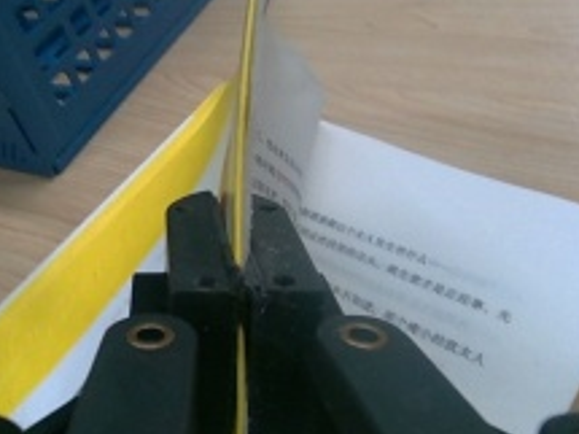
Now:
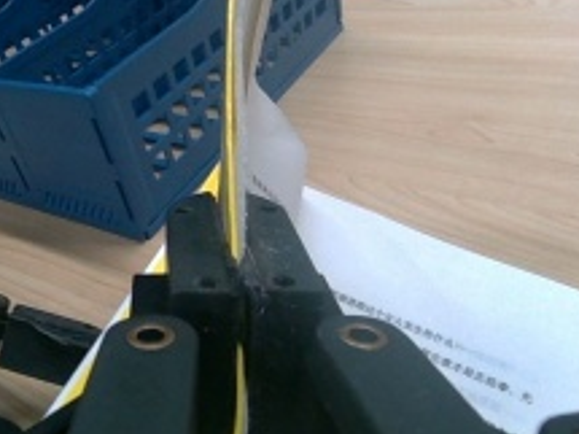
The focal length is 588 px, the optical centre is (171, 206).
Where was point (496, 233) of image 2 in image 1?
[442, 124]
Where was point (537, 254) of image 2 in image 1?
[487, 142]
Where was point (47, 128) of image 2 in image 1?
out of view
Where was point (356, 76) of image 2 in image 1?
out of view
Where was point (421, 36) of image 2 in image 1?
out of view
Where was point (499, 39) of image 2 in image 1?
out of view
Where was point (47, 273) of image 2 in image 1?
out of view
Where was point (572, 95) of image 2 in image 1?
out of view
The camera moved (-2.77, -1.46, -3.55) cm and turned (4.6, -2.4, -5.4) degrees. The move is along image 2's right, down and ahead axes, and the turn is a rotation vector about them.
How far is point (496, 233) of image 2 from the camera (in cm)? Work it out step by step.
In image 1: (442, 124)
Lens distortion: small
Corrected for the turn = (442, 124) rotated by (-4.6, 2.4, 5.4) degrees = (475, 198)
Shift in y = 198 - 233 = -35 px
Pixels from centre = 198 - 206 = -8 px
Depth = (focal length × move down - pixels from centre × move ahead) / shift = (588 × (-1.46) - (-8) × (-3.55)) / (-35) = (-858.48 - 28.4) / (-35) = -886.88 / (-35) = 25.3 cm
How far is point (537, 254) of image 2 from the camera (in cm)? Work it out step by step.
In image 1: (487, 142)
Lens distortion: small
Corrected for the turn = (487, 142) rotated by (-4.6, 2.4, 5.4) degrees = (521, 220)
Shift in y = 220 - 254 = -34 px
Pixels from centre = 220 - 206 = 14 px
Depth = (focal length × move down - pixels from centre × move ahead) / shift = (588 × (-1.46) - 14 × (-3.55)) / (-34) = (-858.48 - (-49.7)) / (-34) = -808.78 / (-34) = 23.8 cm
